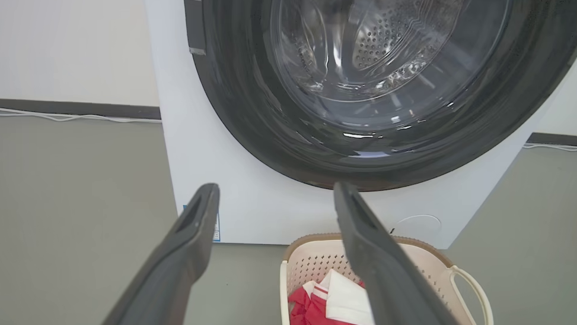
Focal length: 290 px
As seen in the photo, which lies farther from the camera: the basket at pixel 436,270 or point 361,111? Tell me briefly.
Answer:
Looks like the basket at pixel 436,270.
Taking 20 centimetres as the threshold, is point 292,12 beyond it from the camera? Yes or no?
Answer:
Yes.
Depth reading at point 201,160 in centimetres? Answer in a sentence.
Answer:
I'd estimate 47.2 centimetres.
